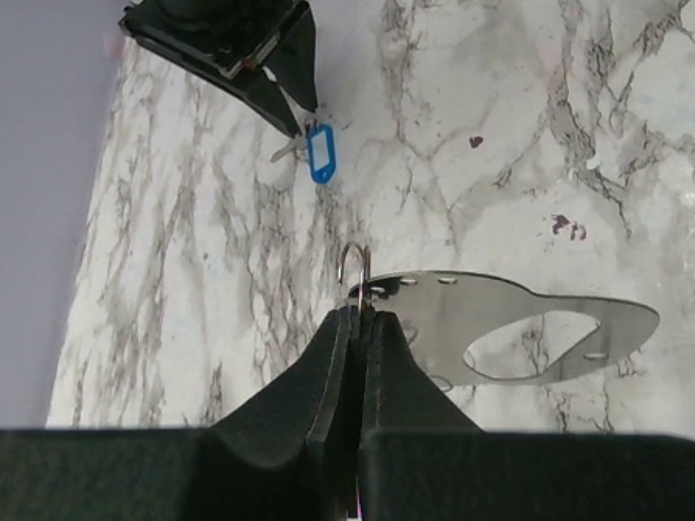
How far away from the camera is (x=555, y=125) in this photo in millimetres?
309

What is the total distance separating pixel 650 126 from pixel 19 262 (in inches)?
26.81

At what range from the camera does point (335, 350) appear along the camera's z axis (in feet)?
0.38

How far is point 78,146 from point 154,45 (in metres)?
0.46

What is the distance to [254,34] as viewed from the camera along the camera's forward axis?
368 mm

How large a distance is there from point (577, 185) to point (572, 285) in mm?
50

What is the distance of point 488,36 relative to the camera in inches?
14.16

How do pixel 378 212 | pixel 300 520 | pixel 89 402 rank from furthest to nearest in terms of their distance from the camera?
pixel 89 402 → pixel 378 212 → pixel 300 520

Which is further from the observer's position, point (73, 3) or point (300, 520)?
point (73, 3)

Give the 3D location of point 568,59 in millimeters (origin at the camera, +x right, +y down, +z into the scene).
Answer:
(118, -107, 314)

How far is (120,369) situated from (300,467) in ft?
1.88

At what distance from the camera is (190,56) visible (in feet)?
1.25

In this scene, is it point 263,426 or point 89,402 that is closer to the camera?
point 263,426

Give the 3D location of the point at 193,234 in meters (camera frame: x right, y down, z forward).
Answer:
(-0.137, -0.024, 0.556)

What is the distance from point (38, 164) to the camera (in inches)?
29.70

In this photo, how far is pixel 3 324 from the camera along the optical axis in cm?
69.1

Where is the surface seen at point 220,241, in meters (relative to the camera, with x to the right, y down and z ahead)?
(-0.106, -0.016, 0.519)

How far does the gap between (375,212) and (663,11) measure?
196mm

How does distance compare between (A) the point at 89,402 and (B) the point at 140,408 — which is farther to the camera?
(A) the point at 89,402

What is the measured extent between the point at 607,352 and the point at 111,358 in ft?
1.63

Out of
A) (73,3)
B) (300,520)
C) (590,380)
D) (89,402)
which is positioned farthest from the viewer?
(73,3)

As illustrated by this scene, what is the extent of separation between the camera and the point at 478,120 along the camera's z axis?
1.143 feet

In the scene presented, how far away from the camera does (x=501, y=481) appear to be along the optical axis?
0.03 metres
